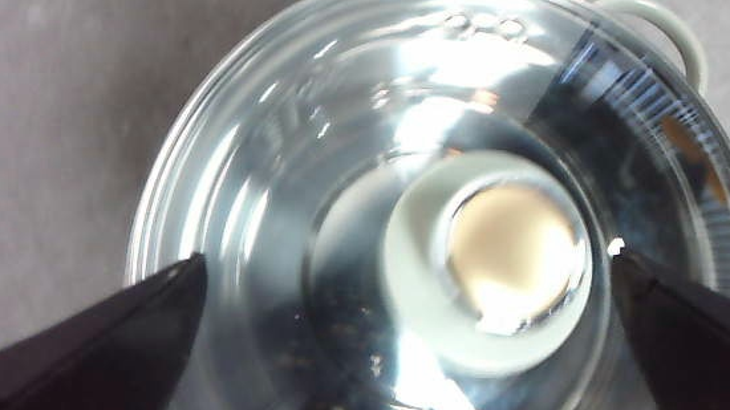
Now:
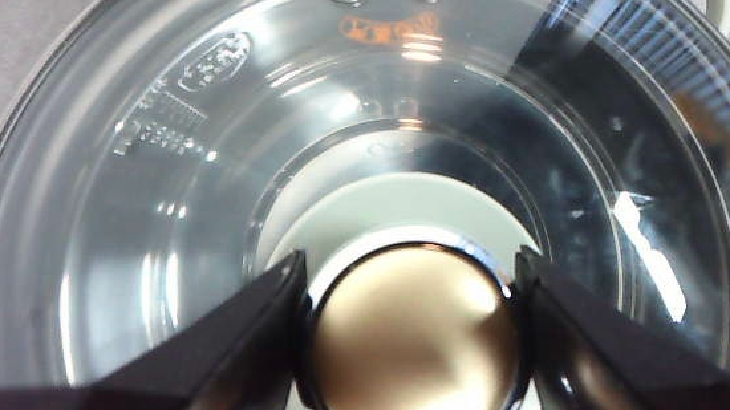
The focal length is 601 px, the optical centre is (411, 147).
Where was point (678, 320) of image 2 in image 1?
hidden
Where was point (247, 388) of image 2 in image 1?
on the gripper
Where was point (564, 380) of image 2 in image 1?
on the gripper
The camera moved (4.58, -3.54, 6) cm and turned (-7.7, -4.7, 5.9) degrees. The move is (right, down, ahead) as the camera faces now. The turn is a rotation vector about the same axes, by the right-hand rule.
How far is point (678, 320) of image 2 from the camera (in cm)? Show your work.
Match in image 1: hidden, so can't triangulate
Depth ≈ 19.3 cm
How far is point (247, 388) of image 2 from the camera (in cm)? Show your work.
Match in image 1: it moves with the camera, so can't triangulate
Depth ≈ 9.3 cm
